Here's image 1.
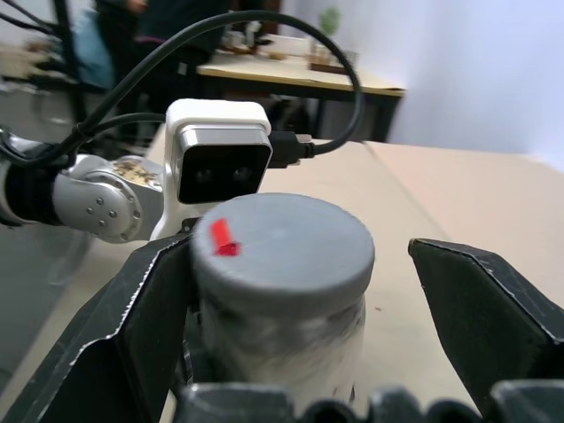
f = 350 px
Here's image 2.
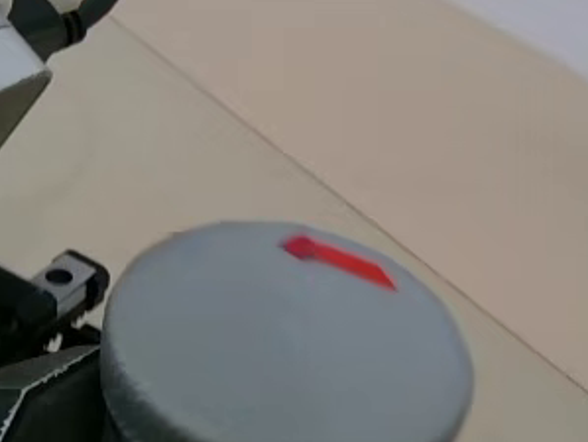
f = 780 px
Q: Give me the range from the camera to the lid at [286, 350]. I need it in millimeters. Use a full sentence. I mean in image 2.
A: Relative to the camera, the lid at [286, 350] sits at a depth of 91 mm.
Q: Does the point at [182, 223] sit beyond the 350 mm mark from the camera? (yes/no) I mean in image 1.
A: no
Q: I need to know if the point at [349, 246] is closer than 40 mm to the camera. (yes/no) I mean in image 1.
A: no
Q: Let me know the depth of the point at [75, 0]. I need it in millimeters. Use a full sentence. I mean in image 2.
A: Seen from the camera, the point at [75, 0] lies at a depth of 167 mm.
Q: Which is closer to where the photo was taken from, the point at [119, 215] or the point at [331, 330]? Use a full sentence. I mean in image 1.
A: Of the point at [331, 330] and the point at [119, 215], the one nearer the lens is the point at [331, 330].
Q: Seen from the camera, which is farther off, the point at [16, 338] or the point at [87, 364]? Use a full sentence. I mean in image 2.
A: When the point at [16, 338] and the point at [87, 364] are compared by camera distance, the farther is the point at [16, 338].
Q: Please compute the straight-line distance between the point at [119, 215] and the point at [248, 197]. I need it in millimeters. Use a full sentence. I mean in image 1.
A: The estimated distance from the point at [248, 197] to the point at [119, 215] is 171 mm.
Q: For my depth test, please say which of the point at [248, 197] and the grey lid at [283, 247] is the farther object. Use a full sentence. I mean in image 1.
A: Between the point at [248, 197] and the grey lid at [283, 247], the one lying at greater depth is the point at [248, 197].
